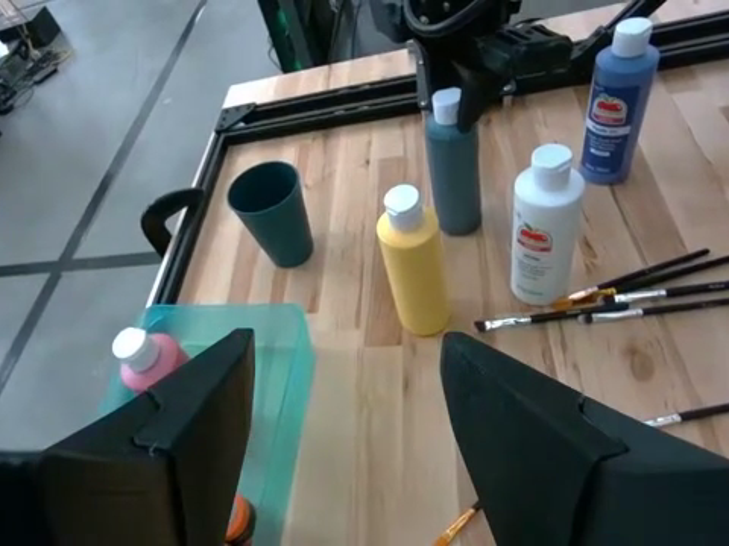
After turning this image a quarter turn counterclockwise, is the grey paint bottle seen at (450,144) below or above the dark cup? above
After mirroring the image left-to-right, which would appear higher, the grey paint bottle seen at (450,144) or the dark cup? the grey paint bottle
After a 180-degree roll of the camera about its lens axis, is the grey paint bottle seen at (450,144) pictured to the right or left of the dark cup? left
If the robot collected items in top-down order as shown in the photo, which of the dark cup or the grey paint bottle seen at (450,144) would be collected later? the dark cup
